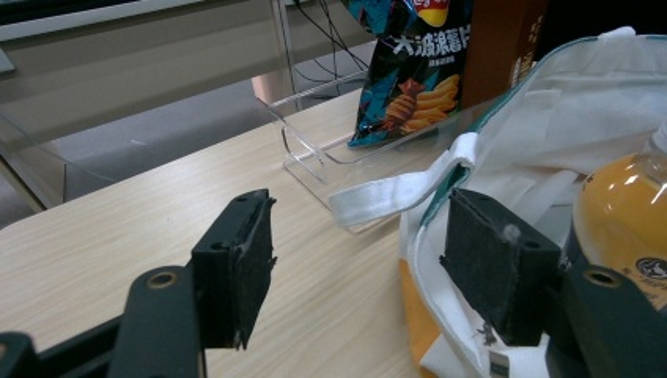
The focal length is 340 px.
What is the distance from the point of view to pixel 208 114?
205.4 centimetres

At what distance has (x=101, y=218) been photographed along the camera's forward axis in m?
0.372

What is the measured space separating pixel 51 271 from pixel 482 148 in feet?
1.257

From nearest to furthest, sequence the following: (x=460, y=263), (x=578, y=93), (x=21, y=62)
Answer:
(x=460, y=263) → (x=578, y=93) → (x=21, y=62)

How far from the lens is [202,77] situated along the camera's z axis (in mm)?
1453

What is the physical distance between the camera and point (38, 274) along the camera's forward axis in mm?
315

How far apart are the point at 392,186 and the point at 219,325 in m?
0.147

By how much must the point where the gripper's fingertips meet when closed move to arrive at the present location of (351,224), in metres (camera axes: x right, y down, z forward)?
(0.002, 0.015, 0.111)

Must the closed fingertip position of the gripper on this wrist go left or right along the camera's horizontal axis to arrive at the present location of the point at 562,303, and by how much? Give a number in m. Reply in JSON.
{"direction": "right", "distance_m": 0.034}

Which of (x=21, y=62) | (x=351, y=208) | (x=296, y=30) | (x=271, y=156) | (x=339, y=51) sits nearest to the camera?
(x=351, y=208)

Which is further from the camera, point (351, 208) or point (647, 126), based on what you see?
point (647, 126)

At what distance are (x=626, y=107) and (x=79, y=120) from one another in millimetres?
1573

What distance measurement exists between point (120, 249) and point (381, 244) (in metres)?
0.251

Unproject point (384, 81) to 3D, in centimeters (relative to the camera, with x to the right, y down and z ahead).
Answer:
(5.4, -11.6, 36.5)

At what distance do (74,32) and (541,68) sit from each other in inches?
57.14

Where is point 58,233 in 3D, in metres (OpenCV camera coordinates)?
(-0.289, 0.046, 0.357)

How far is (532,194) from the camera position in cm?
31.0

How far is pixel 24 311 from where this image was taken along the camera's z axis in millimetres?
285

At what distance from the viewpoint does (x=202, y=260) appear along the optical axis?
6.9cm

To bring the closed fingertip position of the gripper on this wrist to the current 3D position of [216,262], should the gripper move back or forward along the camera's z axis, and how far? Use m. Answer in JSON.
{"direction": "back", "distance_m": 0.044}

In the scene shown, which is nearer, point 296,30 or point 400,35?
point 400,35

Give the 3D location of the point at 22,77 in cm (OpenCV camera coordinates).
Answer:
(-103.7, -37.3, 113.5)

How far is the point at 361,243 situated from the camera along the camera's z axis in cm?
31.0

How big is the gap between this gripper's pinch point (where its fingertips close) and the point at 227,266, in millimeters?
55

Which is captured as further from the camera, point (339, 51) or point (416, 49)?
point (339, 51)

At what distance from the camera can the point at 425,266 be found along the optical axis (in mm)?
146

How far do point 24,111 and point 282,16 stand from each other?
1.023m
